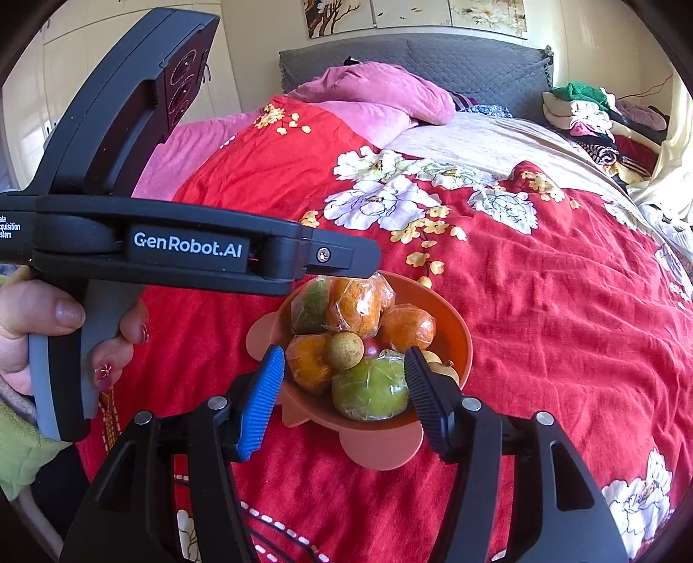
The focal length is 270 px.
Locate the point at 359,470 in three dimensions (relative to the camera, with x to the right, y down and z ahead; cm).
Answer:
(1.0, 10.9, 13.0)

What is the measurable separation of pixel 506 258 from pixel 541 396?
0.471ft

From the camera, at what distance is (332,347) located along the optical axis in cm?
15.5

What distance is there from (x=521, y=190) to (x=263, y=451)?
46.0cm

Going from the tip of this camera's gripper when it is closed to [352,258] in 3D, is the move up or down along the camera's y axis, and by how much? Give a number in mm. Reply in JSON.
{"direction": "up", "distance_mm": 48}

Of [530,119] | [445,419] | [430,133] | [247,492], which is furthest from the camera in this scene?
[530,119]

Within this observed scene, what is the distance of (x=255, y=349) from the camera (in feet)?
0.631

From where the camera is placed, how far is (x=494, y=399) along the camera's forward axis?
0.137 meters

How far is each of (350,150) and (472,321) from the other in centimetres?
39.9

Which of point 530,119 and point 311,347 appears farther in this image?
point 530,119

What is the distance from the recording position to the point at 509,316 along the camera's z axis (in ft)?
0.608

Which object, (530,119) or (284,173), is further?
(530,119)

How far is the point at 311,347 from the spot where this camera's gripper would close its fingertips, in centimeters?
4.2

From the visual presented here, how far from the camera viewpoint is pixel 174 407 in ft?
0.543

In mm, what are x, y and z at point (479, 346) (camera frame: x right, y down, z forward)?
(98, 44, 170)

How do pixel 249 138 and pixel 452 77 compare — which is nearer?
pixel 249 138

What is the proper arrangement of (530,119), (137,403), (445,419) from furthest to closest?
(530,119) → (137,403) → (445,419)

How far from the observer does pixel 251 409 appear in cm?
7.5

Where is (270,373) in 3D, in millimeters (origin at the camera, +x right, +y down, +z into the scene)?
(-28, 34, 98)

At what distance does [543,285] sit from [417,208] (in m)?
0.181

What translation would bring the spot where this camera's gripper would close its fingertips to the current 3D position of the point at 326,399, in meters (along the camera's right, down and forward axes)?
(-0.011, 0.037, 0.032)

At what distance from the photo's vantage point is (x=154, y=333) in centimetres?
21.3

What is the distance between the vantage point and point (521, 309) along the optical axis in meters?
0.187

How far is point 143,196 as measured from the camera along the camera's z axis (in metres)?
0.322

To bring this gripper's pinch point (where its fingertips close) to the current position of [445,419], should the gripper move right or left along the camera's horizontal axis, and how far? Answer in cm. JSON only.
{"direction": "right", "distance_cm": 2.9}

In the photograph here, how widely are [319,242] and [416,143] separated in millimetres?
653

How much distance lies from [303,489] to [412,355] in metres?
0.110
